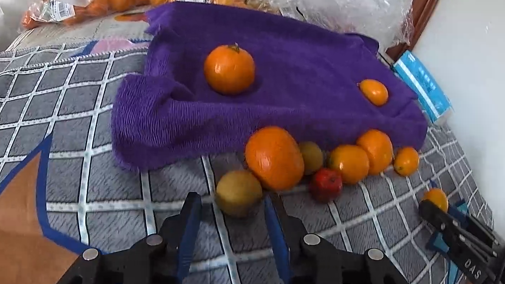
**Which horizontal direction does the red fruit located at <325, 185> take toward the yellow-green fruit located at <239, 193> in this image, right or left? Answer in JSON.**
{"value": "left"}

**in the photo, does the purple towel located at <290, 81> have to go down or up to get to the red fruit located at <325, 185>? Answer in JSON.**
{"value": "down"}

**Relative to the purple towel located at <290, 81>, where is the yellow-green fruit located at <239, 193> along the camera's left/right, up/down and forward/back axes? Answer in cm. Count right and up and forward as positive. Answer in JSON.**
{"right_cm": -5.8, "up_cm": -9.3, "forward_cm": -10.5}

